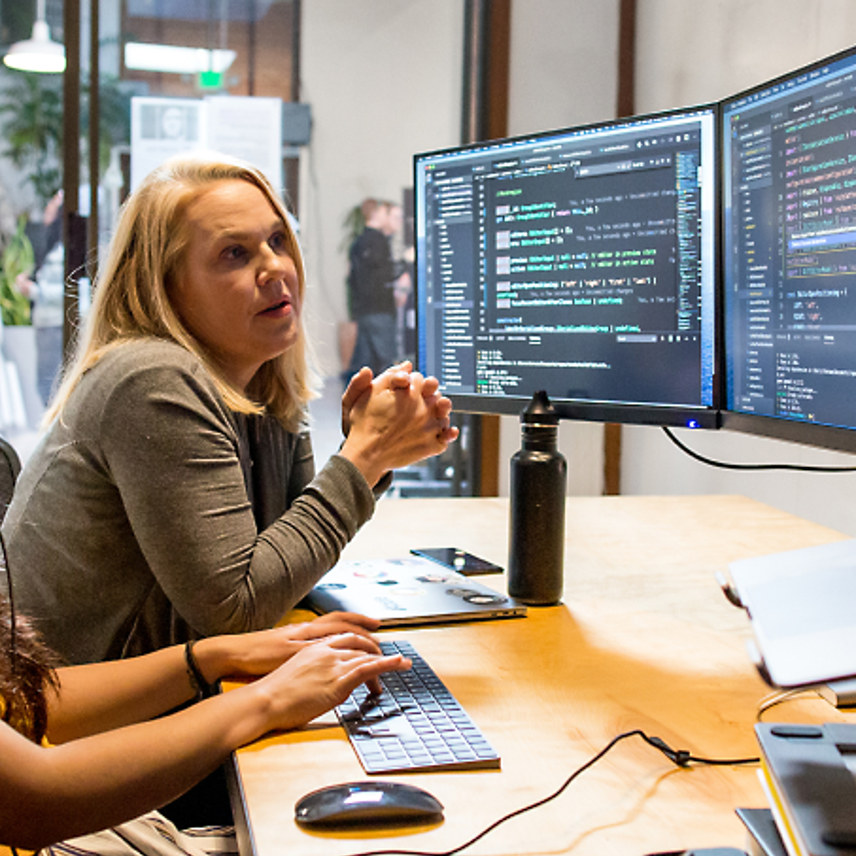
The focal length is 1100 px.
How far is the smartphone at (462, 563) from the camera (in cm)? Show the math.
Edge pixels: (410, 551), (503, 571)
Physical span across the line of sight: about 13.6 cm
Span in pixels = sqrt((503 - 410)^2 + (571 - 551)^2) = 95 px
Depth = focal length * physical span / span in pixels = 1100 * 13.6 / 95 = 157.5 cm
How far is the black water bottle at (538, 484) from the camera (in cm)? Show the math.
Edge pixels: (539, 390), (537, 604)
Physical span across the line of sight: about 25.6 cm
Span in pixels = sqrt((539 - 537)^2 + (604 - 390)^2) = 214 px
Depth = focal length * physical span / span in pixels = 1100 * 25.6 / 214 = 131.6 cm
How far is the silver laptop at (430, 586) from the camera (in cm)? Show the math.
Edge pixels: (311, 607), (502, 593)
Physical span across the line of sight: about 23.5 cm
Span in pixels = sqrt((502 - 311)^2 + (607 - 593)^2) = 192 px
Depth = focal length * physical span / span in pixels = 1100 * 23.5 / 192 = 134.6 cm
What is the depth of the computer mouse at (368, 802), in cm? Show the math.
Edge pixels: (294, 811), (441, 803)
Physical span across the line of sight: about 9.7 cm
Span in pixels = sqrt((441 - 294)^2 + (811 - 803)^2) = 147 px
Depth = focal length * physical span / span in pixels = 1100 * 9.7 / 147 = 72.6 cm
